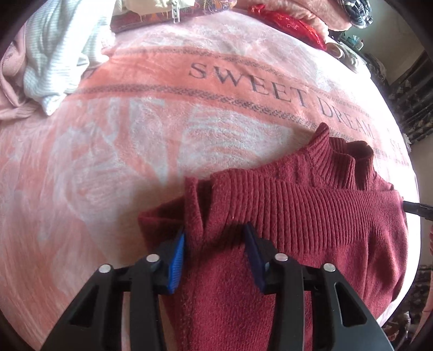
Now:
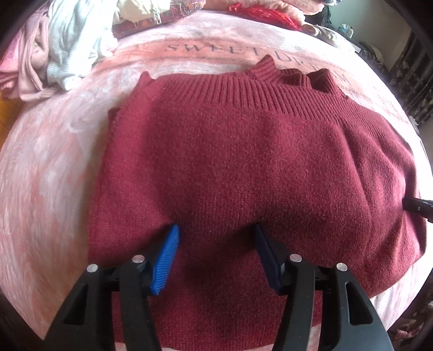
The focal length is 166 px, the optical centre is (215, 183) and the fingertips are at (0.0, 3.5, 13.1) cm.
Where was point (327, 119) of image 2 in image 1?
[362, 230]
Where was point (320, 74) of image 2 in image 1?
[364, 155]
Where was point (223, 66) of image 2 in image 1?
[273, 127]
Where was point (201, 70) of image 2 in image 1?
[249, 134]
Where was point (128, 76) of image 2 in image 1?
[142, 120]
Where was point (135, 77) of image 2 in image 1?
[154, 129]
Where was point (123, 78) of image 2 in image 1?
[134, 124]
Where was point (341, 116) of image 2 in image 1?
[373, 220]
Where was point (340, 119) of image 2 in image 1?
[372, 224]
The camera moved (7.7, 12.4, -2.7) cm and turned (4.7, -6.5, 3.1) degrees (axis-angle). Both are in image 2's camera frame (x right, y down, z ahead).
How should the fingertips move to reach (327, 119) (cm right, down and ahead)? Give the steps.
In image 1: (362, 230)
Lens distortion: too large to triangulate
Estimated depth: about 14.4 cm
Right of the camera: about 12.4 cm
Down from the camera: about -7.2 cm
Offset = (right, down, depth) - fingertips = (12.4, -7.2, 14.4) - (0.0, 3.5, 13.1) = (12.4, -10.7, 1.3) cm
Between the fingers? no
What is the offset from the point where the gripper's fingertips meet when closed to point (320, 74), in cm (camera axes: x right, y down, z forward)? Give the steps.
In image 1: (364, 155)
Lens distortion: too large to triangulate
Estimated depth: about 17.2 cm
Right of the camera: about 15.7 cm
Down from the camera: about -16.6 cm
Offset = (right, down, depth) - fingertips = (15.7, -16.6, 17.2) - (0.0, 3.5, 13.1) = (15.7, -20.1, 4.1) cm
Between the fingers? no
